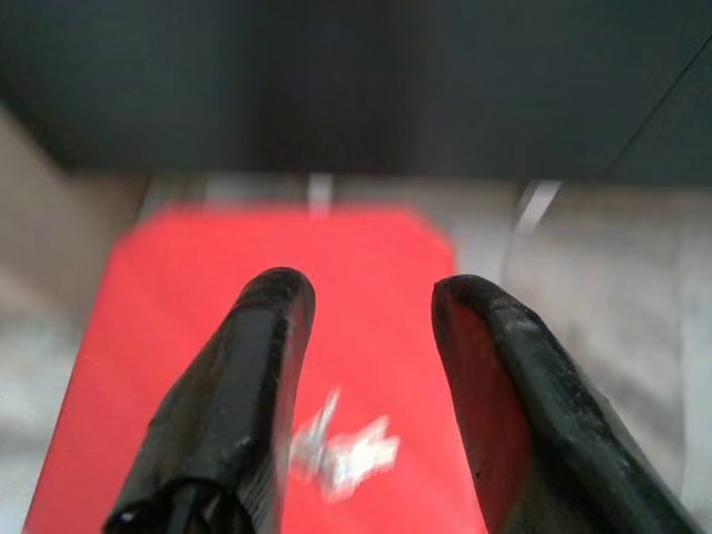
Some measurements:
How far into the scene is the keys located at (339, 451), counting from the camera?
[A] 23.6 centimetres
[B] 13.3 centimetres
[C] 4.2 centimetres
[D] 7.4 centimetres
A
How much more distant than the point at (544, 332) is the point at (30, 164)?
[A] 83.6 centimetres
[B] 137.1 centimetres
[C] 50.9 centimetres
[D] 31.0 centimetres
C
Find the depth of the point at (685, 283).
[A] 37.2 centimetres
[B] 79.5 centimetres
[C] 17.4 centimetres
B
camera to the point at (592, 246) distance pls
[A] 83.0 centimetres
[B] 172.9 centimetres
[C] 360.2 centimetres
A
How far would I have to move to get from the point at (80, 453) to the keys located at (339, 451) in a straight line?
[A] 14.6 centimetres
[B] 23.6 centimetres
A
